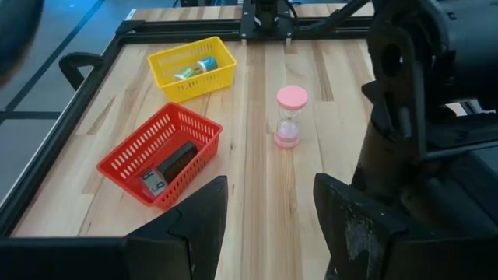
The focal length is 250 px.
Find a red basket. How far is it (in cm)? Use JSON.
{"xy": [175, 127], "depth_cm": 43.9}
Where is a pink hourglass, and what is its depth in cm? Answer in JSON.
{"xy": [291, 96], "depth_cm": 35.5}
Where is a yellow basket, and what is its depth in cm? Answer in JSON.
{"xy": [168, 61], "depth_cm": 52.3}
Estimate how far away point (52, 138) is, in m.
0.44
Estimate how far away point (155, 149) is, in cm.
41.8
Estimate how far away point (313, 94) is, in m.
0.50
